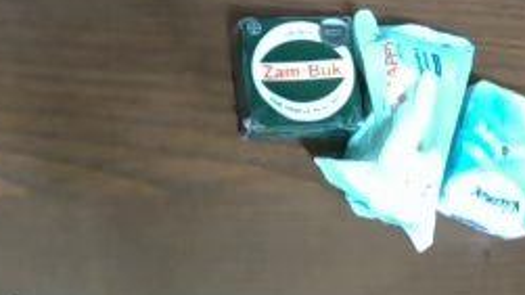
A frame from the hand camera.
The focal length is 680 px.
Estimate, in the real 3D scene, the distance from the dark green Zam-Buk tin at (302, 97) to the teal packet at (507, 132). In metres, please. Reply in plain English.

0.112 metres

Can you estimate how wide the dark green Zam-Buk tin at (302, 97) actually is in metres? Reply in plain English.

I'd estimate 0.064 metres.

